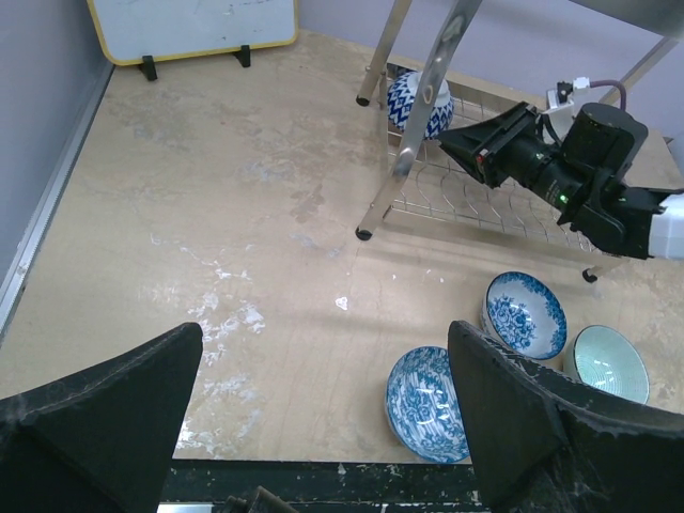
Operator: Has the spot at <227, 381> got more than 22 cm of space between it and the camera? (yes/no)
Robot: Yes
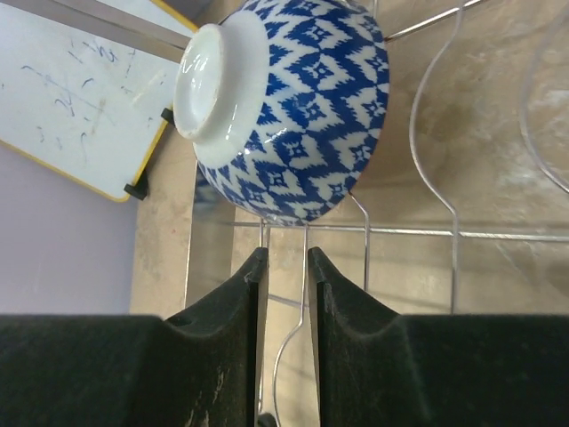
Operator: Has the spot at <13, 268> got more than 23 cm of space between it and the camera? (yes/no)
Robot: Yes
